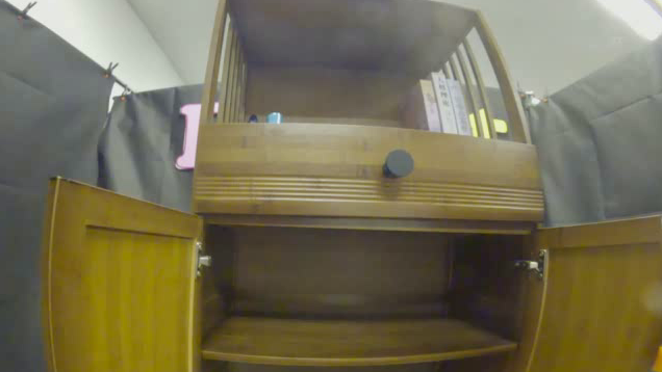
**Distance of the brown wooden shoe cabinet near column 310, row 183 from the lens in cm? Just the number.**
16.6

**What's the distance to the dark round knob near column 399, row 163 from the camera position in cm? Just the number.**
16.0

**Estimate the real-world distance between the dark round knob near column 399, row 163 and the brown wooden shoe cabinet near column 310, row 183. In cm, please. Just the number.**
4.5

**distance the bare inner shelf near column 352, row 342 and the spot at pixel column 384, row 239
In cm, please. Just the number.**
11.0

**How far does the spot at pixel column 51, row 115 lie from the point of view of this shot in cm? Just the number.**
29.2

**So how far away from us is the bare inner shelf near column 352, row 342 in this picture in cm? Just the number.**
17.3

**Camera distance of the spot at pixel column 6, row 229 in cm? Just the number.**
21.5

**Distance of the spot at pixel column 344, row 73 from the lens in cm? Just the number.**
30.8

